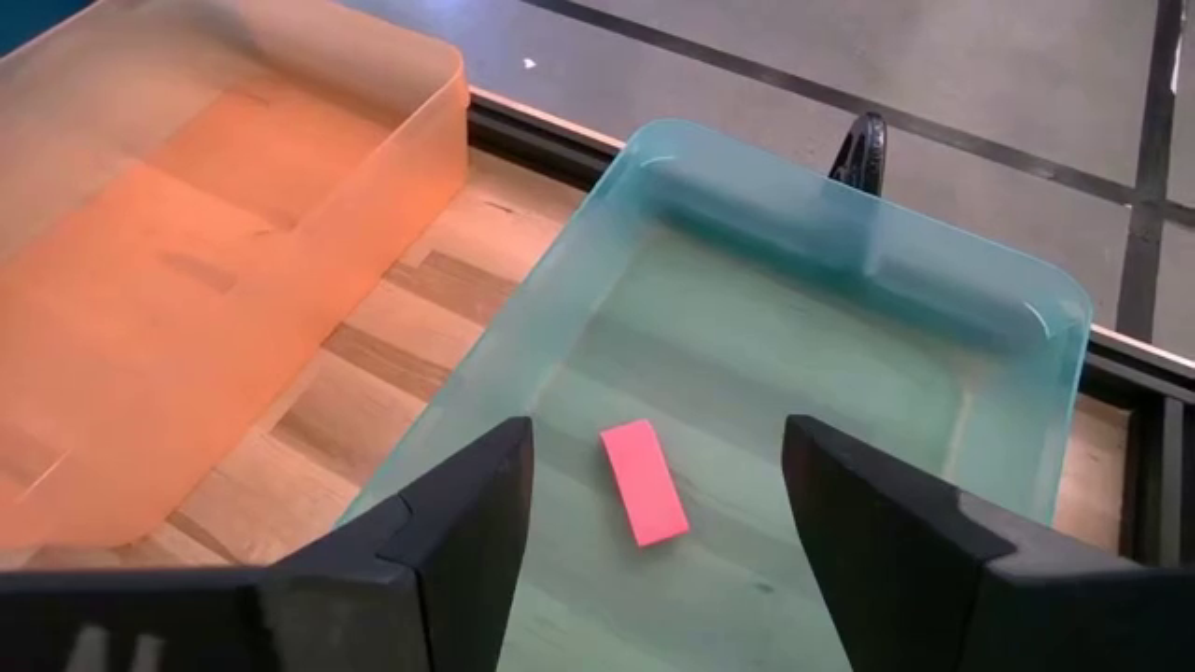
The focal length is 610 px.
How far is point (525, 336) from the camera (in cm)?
24.4
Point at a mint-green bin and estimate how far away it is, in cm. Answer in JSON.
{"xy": [740, 297], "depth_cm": 29.4}
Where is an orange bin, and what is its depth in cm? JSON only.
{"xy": [234, 157], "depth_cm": 33.6}
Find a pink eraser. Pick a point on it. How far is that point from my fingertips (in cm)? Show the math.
Where the fingertips would meet: pixel (667, 440), depth ≈ 10.9 cm
Pink eraser: pixel (628, 439), depth ≈ 25.0 cm
Ahead = object depth - fingertip depth = 25.0 - 10.9 = 14.1 cm
Right of the fingertips ≈ -0.2 cm
Down from the fingertips ≈ 2.4 cm
Straight-line distance = √(ahead² + right² + down²) = √(14.1² + (-0.2)² + 2.4²) = 14.3 cm
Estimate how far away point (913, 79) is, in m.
1.701
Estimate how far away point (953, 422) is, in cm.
26.5
